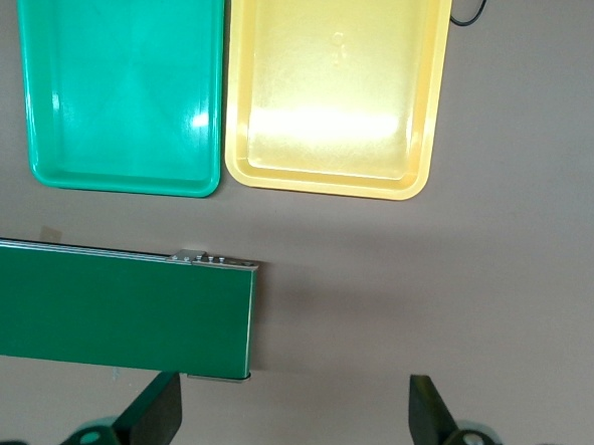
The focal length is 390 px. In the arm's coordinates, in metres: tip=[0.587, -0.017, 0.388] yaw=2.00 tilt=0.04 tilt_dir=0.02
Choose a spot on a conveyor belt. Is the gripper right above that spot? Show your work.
Conveyor belt: at (127, 311)
Going straight down, the gripper lands at: (318, 242)
Error right in the picture ~ -0.245 m
Error up in the picture ~ -0.076 m
Picture right, in the arm's axes = (cos(yaw), sin(yaw)) = (cos(2.00), sin(2.00)) = (-0.416, 0.909)
Picture up, in the arm's axes = (-sin(yaw), cos(yaw)) = (-0.909, -0.416)
Move = error right * picture right + error up * picture up = -0.245 * (-0.416, 0.909) + (-0.076) * (-0.909, -0.416) = (0.171, -0.191) m
New position = tip + move = (0.587, -0.017) + (0.171, -0.191) = (0.758, -0.208) m
Length of the move = sqrt(0.171**2 + (-0.191)**2) = 0.256 m
Lined up (within 0.02 m)? 0.256 >= 0.02, so no
